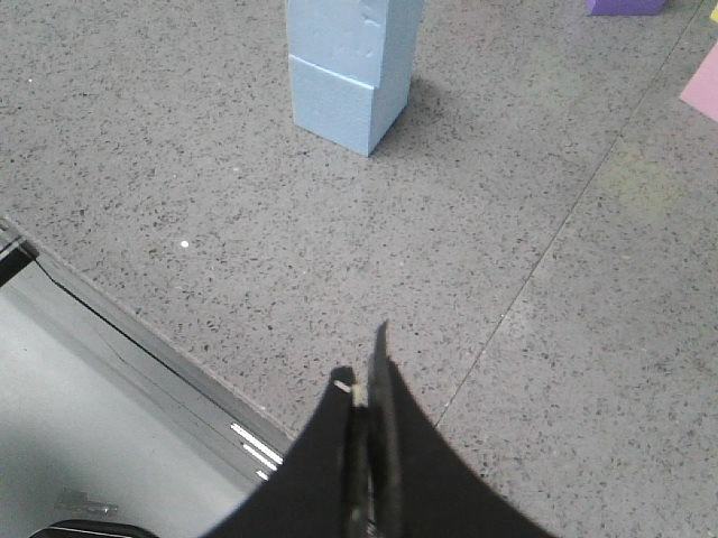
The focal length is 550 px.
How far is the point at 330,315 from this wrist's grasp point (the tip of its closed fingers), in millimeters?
195

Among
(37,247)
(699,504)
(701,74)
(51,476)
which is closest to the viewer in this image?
(699,504)

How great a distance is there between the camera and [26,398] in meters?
1.04

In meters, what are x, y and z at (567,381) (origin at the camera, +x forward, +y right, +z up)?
(0.298, 0.113, -0.067)

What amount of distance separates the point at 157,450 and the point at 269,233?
2.690ft

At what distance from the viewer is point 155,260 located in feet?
1.06

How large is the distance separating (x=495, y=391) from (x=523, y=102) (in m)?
0.22

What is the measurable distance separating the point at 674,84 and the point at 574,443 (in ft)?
0.98

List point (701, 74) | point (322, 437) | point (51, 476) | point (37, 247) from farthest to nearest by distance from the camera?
point (51, 476)
point (701, 74)
point (37, 247)
point (322, 437)

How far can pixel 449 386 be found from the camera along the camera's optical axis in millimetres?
293

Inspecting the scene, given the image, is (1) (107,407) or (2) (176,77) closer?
(2) (176,77)

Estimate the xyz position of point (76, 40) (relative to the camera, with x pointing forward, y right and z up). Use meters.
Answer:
(0.416, -0.208, 0.161)

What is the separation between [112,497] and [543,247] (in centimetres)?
92.3

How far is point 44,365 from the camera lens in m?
1.07

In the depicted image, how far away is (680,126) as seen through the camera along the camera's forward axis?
40.3cm

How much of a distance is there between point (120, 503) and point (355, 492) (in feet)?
3.42

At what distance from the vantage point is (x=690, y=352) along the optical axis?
311 mm

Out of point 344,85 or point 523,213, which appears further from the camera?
point 523,213

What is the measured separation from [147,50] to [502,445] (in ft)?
1.19

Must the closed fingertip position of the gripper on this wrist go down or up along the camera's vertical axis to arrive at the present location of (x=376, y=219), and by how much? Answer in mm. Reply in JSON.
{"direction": "up", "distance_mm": 55}

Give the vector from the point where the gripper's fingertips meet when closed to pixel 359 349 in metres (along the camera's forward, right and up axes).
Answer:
(0.185, -0.001, -0.019)

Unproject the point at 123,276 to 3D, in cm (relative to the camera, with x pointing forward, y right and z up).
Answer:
(31.7, -13.2, -1.2)

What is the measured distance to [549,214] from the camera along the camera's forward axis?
1.166 ft

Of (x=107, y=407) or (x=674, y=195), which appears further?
(x=107, y=407)

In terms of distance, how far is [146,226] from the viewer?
1.098 ft

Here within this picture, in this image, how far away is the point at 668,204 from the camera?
365 millimetres

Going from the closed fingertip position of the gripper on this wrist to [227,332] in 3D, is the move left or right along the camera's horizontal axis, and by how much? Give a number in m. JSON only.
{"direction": "left", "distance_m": 0.073}
